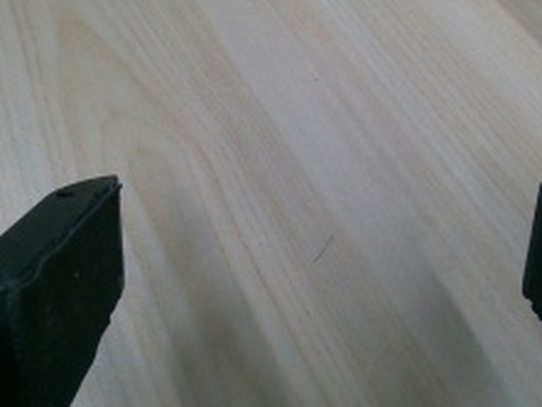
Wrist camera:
> Give me the range from the camera to pixel (381, 226).
13.0 cm
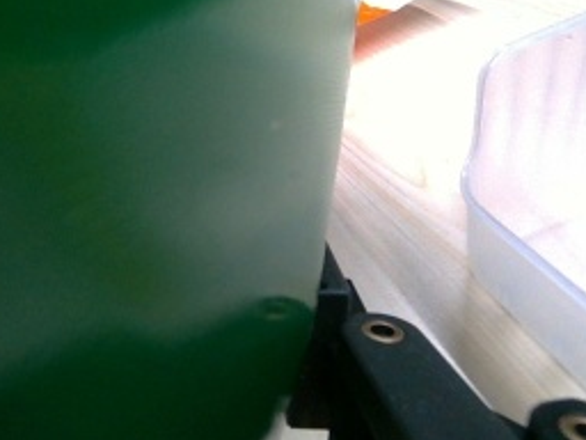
> Give me the range from the camera to pixel (472, 338).
20.9 cm
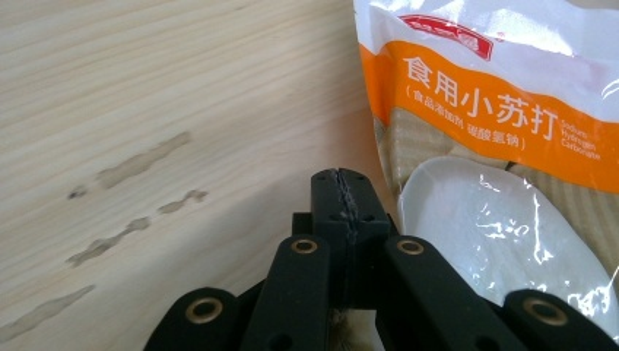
> Give me the range from the camera to pixel (16, 76).
13.9 cm
